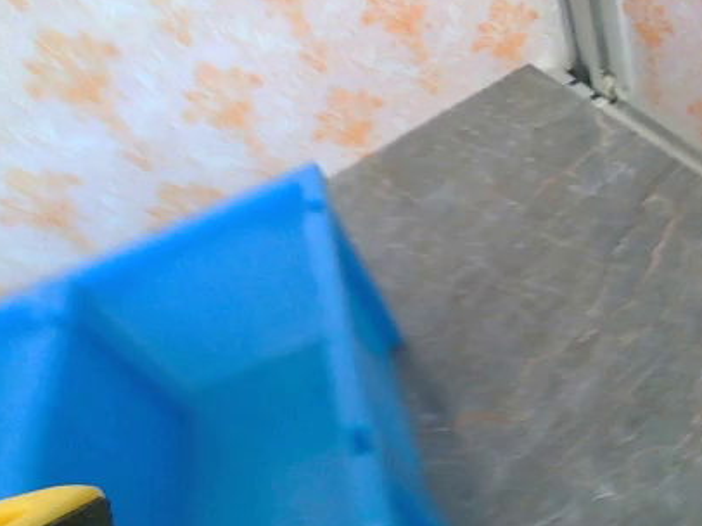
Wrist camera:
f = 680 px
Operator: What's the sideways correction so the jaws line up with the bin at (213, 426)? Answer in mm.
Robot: 135 millimetres left
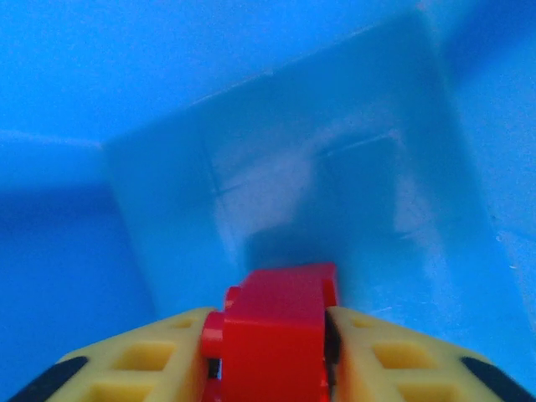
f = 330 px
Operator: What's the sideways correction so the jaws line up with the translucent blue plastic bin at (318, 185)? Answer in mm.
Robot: 15 millimetres right
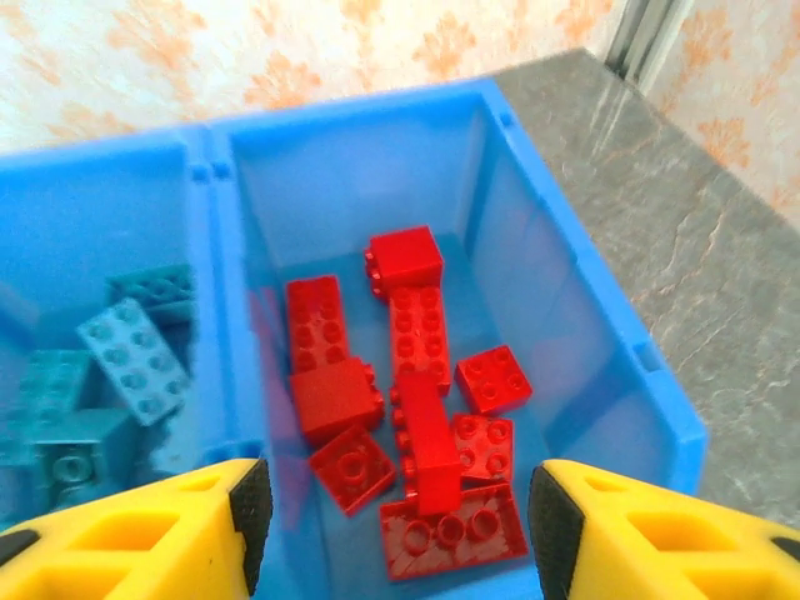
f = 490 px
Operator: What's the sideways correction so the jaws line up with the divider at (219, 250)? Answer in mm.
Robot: 75 millimetres left
